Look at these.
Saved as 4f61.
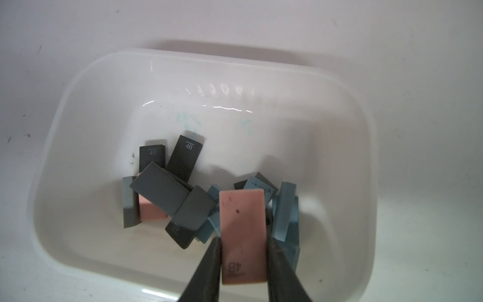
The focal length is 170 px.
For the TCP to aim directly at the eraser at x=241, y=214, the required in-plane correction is 0.0 in left and 0.7 in up.
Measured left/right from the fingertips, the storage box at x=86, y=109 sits 5.6 in left.
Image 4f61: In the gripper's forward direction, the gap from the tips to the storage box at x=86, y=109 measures 3.4 in.
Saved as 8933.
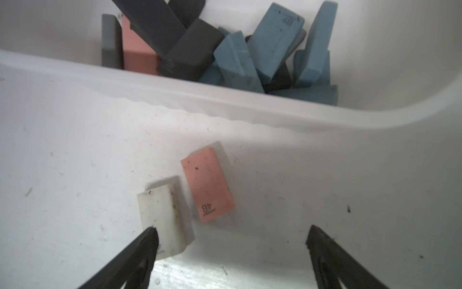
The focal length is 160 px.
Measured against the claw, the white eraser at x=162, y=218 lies left.
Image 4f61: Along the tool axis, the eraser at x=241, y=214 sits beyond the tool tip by 0.2 in.
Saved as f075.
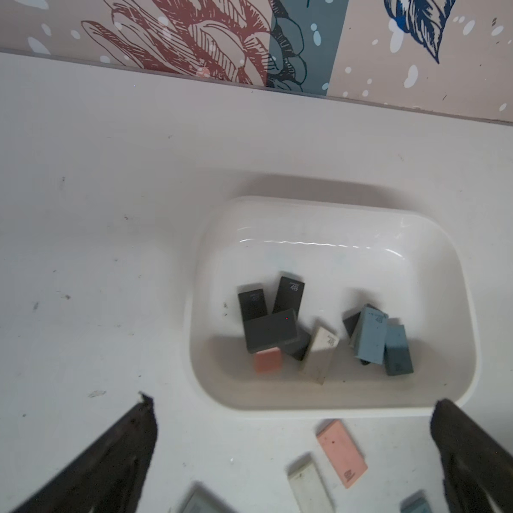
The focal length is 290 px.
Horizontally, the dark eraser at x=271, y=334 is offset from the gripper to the left.
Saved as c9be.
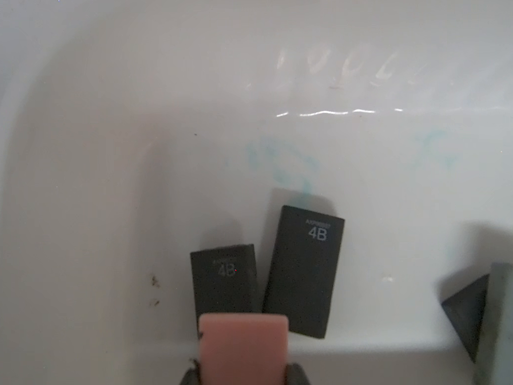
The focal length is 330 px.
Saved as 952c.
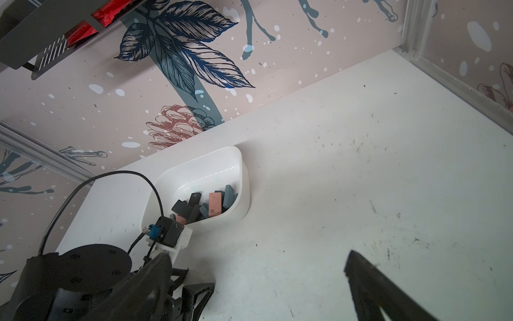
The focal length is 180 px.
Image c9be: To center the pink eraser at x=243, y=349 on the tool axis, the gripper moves 0.0 in right and 0.6 in up.
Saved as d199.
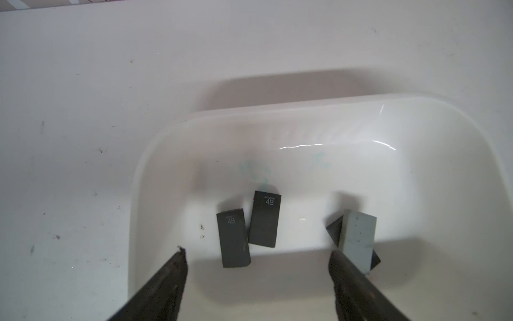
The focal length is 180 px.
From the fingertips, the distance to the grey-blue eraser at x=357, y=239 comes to 4.1 in.
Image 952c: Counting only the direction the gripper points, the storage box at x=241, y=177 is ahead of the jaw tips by 9.1 in.
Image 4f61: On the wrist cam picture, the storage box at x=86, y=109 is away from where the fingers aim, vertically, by 2.0 in up.
